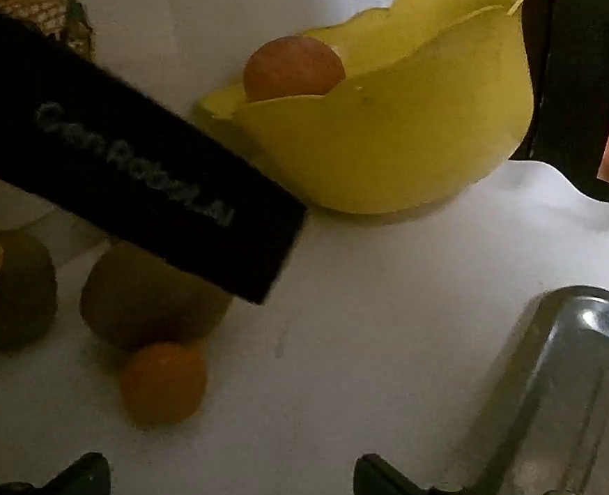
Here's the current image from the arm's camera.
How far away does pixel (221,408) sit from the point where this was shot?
The depth is 20.2cm.

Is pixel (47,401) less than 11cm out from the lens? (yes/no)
No

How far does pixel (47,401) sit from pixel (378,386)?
approx 14.5cm

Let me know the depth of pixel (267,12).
Roughly 36.9cm from the viewpoint.

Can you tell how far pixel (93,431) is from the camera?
It's 18.8cm away.

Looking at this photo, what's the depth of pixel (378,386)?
It's roughly 21.7cm from the lens.

